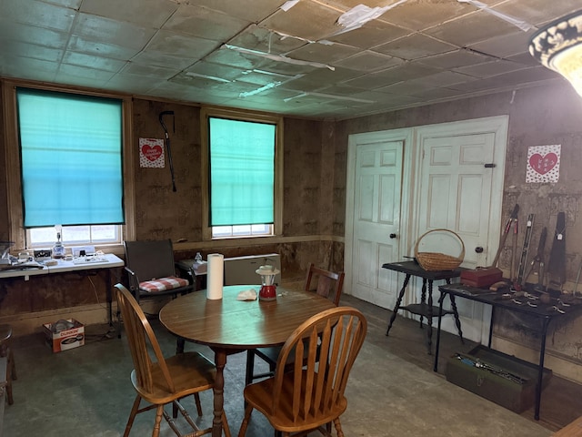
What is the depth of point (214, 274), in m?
2.510
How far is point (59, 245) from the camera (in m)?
3.689
